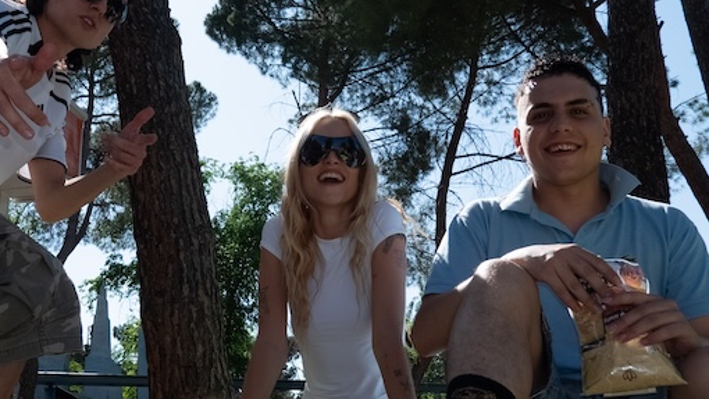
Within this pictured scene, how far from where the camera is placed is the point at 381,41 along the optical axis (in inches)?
423

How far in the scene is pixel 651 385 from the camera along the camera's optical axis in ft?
5.52

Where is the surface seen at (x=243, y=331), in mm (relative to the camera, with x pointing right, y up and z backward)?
(-2400, -2862, -19359)

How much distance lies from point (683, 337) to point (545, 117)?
3.25 feet

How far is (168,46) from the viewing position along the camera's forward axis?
4287 mm

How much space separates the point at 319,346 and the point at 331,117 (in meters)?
0.80

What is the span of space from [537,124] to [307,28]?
41.7 feet

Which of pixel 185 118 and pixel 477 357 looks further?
pixel 185 118

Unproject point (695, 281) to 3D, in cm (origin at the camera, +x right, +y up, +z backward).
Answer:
(83, -20, -227)

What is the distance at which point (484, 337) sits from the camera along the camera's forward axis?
1709 millimetres

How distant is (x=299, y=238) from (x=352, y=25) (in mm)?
8641

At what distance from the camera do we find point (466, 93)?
1216 centimetres

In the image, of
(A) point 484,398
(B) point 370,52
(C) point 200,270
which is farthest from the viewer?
(B) point 370,52

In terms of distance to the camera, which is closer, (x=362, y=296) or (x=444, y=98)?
(x=362, y=296)

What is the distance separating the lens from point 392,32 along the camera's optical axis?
1066cm

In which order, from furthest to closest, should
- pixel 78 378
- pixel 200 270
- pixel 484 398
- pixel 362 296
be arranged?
pixel 78 378
pixel 200 270
pixel 362 296
pixel 484 398

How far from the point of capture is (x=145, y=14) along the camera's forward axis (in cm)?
425

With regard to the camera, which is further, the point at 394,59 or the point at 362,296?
the point at 394,59

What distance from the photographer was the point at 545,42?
36.5 feet

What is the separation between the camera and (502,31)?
10.8 metres

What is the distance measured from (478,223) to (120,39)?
2.38m

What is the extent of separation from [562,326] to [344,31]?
11122 millimetres

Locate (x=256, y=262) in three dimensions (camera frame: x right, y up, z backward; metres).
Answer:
(-2.21, -1.41, -20.17)
